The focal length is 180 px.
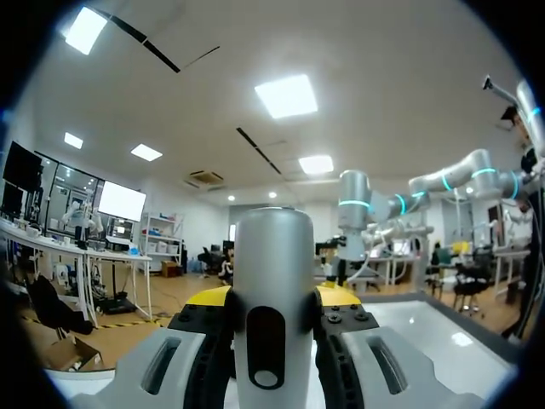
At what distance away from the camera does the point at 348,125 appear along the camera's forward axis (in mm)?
2231

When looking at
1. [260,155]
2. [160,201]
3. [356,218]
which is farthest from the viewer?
[160,201]

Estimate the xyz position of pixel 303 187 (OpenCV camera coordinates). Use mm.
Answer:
(670, -575, 4473)

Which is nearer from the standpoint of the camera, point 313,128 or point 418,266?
point 418,266

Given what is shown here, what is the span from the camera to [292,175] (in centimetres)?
403.9

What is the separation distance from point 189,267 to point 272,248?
5596mm

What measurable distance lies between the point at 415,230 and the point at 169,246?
5116mm

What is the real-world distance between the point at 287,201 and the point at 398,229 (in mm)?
4187

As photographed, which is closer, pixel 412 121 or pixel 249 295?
pixel 249 295

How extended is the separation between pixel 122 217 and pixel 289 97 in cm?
237.0

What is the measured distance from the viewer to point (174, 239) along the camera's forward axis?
4.267m

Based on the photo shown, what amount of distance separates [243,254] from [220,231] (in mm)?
6239

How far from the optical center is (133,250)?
1.389 m

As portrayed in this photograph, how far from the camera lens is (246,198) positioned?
5.623m

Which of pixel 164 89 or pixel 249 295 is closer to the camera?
pixel 249 295

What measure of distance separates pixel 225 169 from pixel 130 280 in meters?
3.232

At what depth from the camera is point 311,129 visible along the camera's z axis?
7.944 ft

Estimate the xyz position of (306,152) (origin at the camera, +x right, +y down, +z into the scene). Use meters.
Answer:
(0.524, -1.036, 3.088)

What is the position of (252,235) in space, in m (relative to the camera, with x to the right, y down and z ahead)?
(-0.012, 0.012, 0.089)

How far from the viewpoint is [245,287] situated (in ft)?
0.275

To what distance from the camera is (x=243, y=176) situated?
418.8 centimetres

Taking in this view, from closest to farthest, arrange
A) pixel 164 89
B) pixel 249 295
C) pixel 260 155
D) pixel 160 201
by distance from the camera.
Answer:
pixel 249 295 < pixel 164 89 < pixel 260 155 < pixel 160 201

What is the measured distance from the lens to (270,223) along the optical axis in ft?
0.291
